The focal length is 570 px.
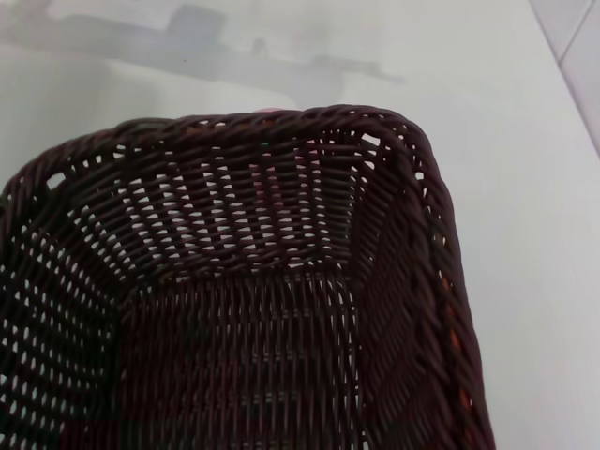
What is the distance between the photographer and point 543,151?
0.521 metres

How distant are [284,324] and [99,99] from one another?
0.283 m

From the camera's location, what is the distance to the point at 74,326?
0.332 metres

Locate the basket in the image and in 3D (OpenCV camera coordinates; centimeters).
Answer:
[282, 280], at (-1.6, 3.8, 39.1)

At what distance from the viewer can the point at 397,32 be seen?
2.046ft

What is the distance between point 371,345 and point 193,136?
0.530ft

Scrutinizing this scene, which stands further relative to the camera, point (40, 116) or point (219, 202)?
point (40, 116)

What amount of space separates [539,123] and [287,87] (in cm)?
24.3

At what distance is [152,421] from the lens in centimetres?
33.3

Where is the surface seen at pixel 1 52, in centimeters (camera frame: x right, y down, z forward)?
(-28.5, -16.2, 53.6)

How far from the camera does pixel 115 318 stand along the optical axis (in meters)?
0.371

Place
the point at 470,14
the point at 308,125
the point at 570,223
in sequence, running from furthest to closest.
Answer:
the point at 470,14 > the point at 570,223 > the point at 308,125

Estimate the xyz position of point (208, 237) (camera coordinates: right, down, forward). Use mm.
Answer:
(-64, 7, 372)

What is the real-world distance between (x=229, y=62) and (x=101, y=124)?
14.3cm

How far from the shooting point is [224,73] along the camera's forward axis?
55.2 centimetres

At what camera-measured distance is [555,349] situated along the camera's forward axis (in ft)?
1.288

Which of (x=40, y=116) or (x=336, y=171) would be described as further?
(x=40, y=116)

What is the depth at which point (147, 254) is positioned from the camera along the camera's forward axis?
0.372 meters
